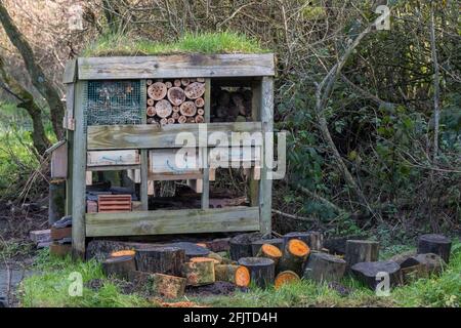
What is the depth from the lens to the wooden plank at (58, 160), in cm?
943.8
